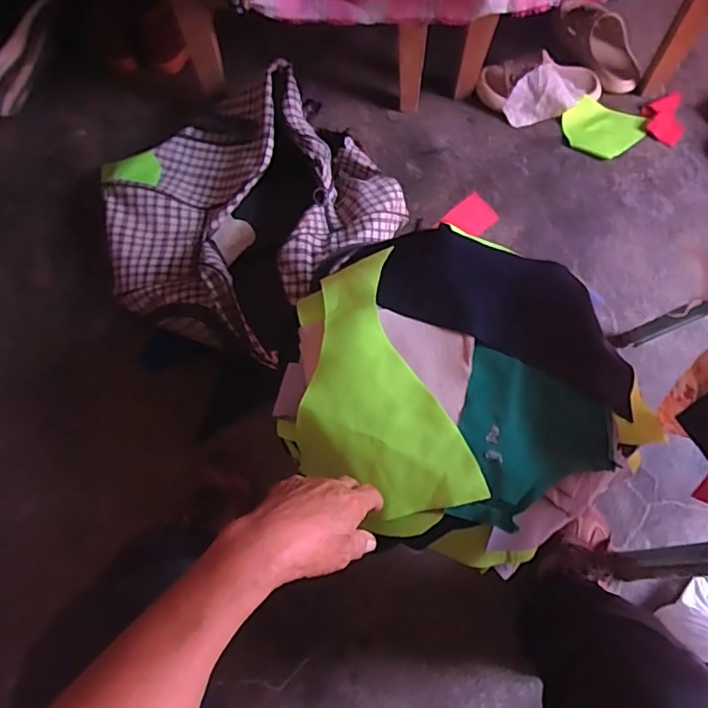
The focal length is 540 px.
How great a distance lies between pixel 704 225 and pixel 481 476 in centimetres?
71.7

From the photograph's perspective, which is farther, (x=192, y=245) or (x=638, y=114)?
(x=638, y=114)

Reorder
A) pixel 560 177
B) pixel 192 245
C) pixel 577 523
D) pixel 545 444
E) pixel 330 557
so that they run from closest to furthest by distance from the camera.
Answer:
pixel 330 557
pixel 545 444
pixel 577 523
pixel 192 245
pixel 560 177

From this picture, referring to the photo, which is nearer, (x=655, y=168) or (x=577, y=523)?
(x=577, y=523)

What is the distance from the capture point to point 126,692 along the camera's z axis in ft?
0.98

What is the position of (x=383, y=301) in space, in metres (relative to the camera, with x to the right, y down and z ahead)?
(0.029, -0.051, 0.526)

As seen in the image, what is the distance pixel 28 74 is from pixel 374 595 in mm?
942

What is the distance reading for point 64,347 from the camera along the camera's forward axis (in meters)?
0.77

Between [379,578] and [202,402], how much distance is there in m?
0.36

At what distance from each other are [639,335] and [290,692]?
69.1cm

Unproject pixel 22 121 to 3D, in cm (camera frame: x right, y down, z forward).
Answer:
(-51.4, -36.0, 83.8)

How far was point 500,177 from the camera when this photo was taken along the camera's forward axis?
917 mm

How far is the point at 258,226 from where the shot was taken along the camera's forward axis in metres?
0.87

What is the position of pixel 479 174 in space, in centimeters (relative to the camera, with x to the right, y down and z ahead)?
(21.3, -30.6, 91.9)

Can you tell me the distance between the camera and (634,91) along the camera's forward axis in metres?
0.96

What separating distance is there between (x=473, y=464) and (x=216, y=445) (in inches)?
18.14

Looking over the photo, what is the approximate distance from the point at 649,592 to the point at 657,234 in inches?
21.73

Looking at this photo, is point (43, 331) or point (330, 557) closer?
point (330, 557)

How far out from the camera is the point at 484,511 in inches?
18.95

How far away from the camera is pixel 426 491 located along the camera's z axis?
0.49 metres

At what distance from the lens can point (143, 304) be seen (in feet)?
2.52

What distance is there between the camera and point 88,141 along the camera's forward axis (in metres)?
0.89

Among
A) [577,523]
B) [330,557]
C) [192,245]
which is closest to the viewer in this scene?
[330,557]
